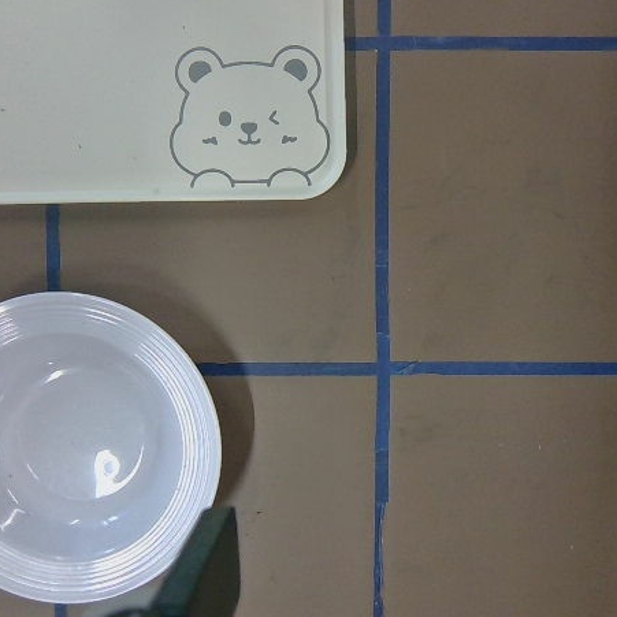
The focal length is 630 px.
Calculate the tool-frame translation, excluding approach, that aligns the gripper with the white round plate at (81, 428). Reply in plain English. Move the gripper 23.7cm left and 7.5cm down.
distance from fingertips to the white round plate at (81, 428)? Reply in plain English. Close to 39.5cm.
